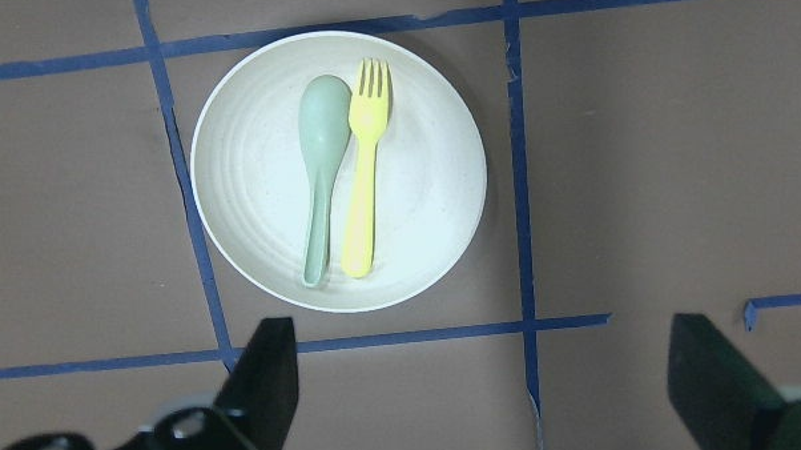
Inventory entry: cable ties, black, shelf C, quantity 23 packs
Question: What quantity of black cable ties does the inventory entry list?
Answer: 23 packs

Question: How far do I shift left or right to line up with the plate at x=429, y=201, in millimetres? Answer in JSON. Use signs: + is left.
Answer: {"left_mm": 23}

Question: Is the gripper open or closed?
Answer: It is open.

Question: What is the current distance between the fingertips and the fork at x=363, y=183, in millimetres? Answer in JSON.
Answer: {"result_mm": 284}

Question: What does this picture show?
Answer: A pale green spoon and a yellow fork lie on a round white plate, on a brown surface marked with blue tape, with dark gripper fingers at the bottom of the view.

